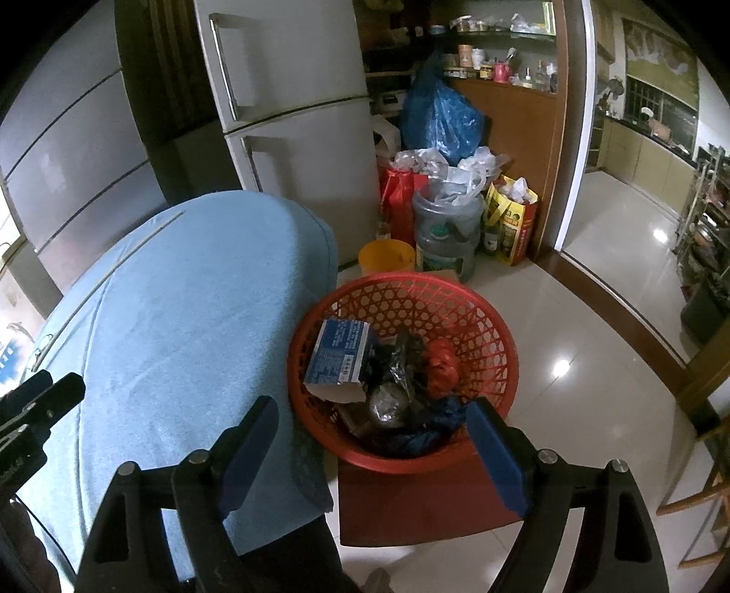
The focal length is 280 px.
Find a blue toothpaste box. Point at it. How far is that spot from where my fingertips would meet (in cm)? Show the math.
Where the fingertips would meet: pixel (370, 397), depth ≈ 12.9 cm
Blue toothpaste box: pixel (338, 369), depth ≈ 28.5 cm
Ahead = object depth − fingertip depth = 28.5 − 12.9 = 15.6 cm
Right of the fingertips ≈ -3.2 cm
Down from the fingertips ≈ 1.4 cm
Straight-line distance = √(ahead² + right² + down²) = √(15.6² + (-3.2)² + 1.4²) = 16.0 cm
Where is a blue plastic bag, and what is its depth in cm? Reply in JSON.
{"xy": [437, 118], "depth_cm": 99.2}
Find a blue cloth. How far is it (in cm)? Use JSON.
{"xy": [186, 334], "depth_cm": 26.6}
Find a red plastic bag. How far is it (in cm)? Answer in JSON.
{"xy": [399, 186], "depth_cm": 101.5}
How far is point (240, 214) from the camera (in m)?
0.449
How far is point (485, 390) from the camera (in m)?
0.301
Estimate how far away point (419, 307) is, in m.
0.379
